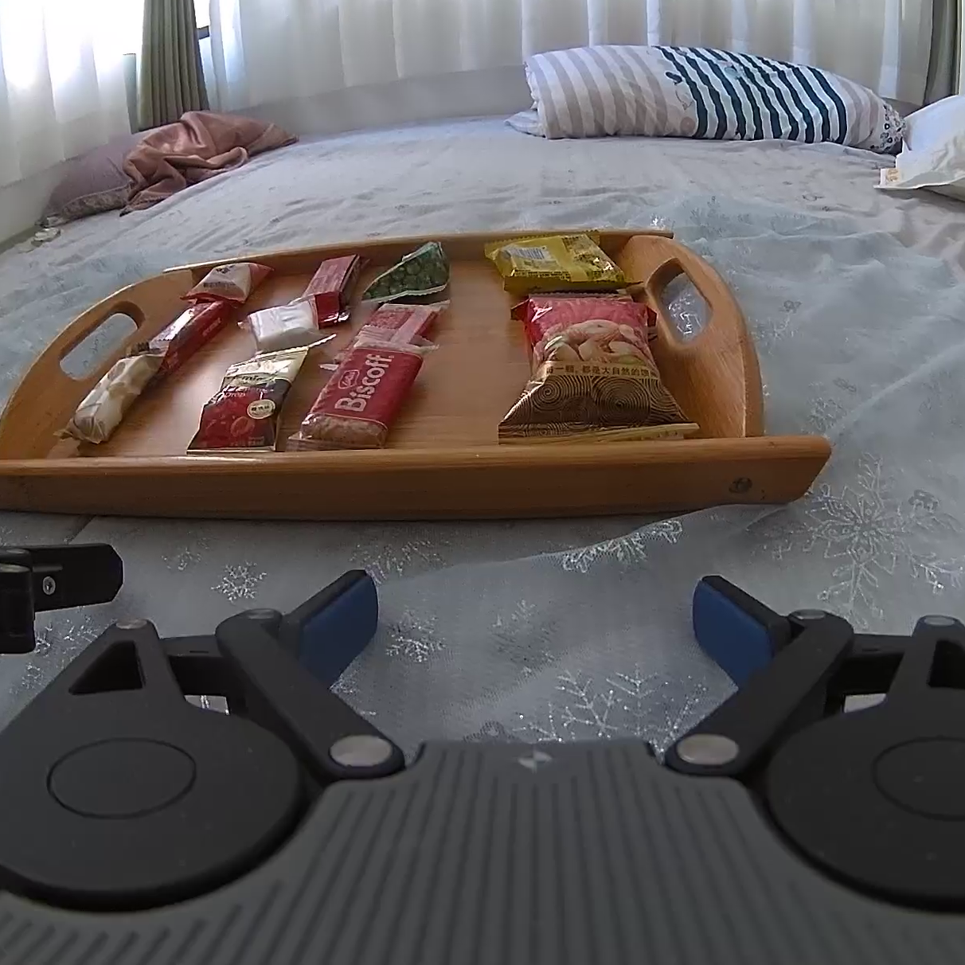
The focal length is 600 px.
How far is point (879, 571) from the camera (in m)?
0.16
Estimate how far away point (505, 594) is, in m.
0.16
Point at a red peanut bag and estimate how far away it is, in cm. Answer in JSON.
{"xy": [596, 365], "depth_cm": 19.9}
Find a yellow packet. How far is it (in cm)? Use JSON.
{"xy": [552, 261], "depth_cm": 33.4}
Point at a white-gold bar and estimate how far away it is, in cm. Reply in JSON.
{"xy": [111, 396], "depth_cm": 23.1}
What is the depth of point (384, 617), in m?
0.16
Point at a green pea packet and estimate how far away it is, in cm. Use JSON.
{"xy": [413, 285], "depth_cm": 32.2}
